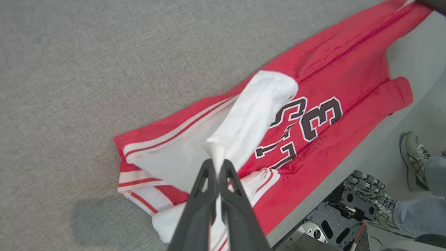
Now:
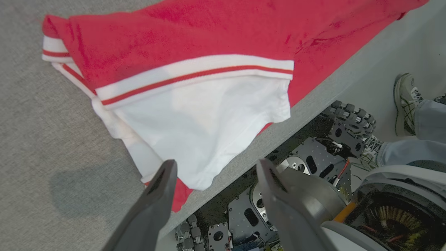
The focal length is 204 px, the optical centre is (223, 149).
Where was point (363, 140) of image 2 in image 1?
[376, 203]
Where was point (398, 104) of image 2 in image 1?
[407, 160]
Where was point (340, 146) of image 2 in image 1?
[353, 210]
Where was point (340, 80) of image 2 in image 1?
[344, 167]
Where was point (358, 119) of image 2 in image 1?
[367, 185]
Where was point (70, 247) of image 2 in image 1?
out of view
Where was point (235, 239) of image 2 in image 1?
out of view
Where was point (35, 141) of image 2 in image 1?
[108, 242]
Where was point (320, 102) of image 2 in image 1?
[329, 187]
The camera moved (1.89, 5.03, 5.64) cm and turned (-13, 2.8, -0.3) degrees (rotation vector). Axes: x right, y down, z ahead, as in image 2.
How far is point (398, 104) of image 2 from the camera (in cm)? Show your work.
In image 1: (407, 160)
Lens distortion: too large to triangulate
Estimated depth ~ 92.4 cm
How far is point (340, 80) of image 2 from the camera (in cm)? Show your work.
In image 1: (344, 167)
Lens distortion: small
Without the rotation = (344, 167) rotated by (13, -2.8, 0.3) degrees = (332, 121)
Disparity in y = 121 - 80 = 41 px
Pixels from centre = 121 - 149 = -28 px
Depth = (focal length * move down - pixels from centre * move ahead) / disparity = (204 * 5.03 - (-28) * 5.64) / 41 = (1026.12 - (-157.92)) / 41 = 1184.04 / 41 = 28.9 cm
